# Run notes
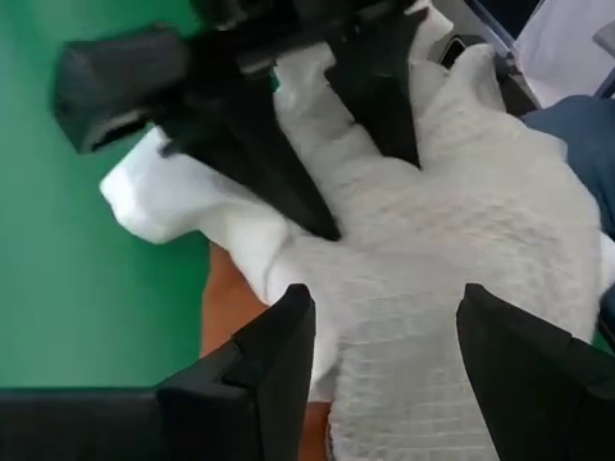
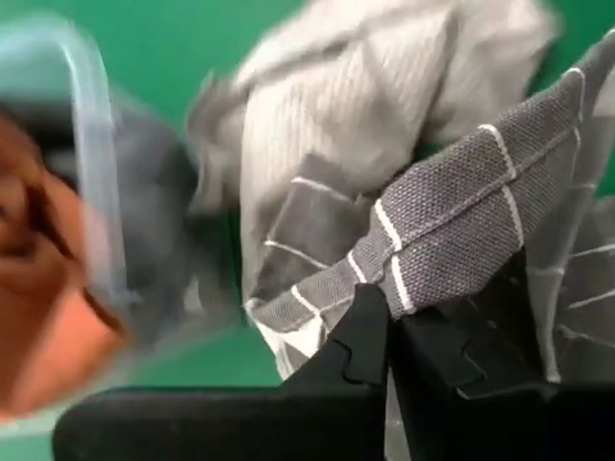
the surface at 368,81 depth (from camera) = 25 cm
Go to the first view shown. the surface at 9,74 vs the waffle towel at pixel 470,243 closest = The waffle towel at pixel 470,243
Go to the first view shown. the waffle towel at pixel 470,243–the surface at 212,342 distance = 12 cm
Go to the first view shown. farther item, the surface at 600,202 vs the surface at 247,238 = The surface at 600,202
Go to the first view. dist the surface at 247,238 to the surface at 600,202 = 64 cm
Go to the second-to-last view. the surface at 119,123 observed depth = 13 cm
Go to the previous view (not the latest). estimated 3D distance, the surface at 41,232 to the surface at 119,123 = 13 cm
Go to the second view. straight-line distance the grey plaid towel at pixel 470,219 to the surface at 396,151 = 18 cm
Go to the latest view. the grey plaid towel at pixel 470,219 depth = 9 cm
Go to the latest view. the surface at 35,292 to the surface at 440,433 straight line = 18 cm
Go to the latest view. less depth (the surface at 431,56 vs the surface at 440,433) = The surface at 440,433
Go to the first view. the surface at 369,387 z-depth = 15 cm
